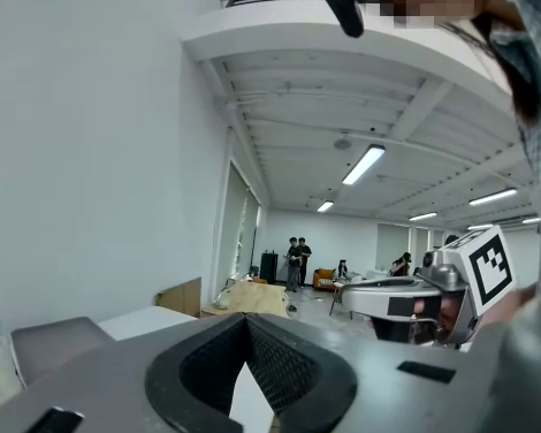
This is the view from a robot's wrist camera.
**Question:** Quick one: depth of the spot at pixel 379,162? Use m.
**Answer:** 2.675 m

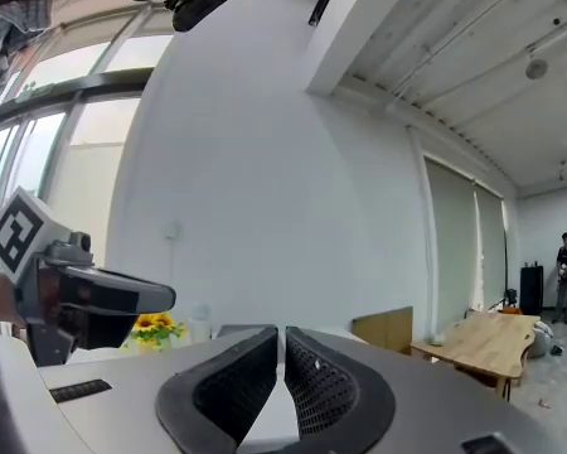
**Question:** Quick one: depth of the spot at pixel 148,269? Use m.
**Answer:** 0.856 m

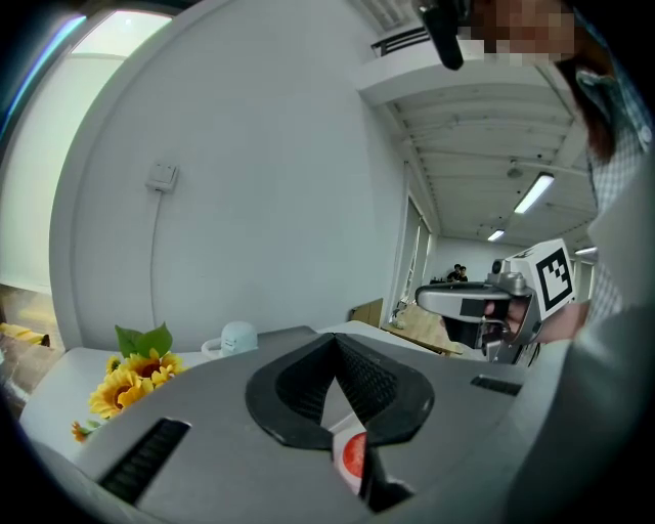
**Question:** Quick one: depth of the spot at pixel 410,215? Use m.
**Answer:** 2.646 m

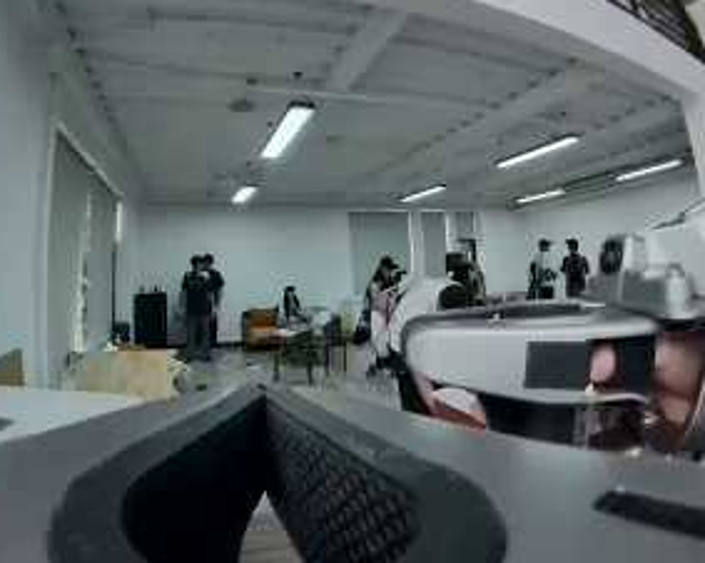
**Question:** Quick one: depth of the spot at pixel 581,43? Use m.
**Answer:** 1.968 m

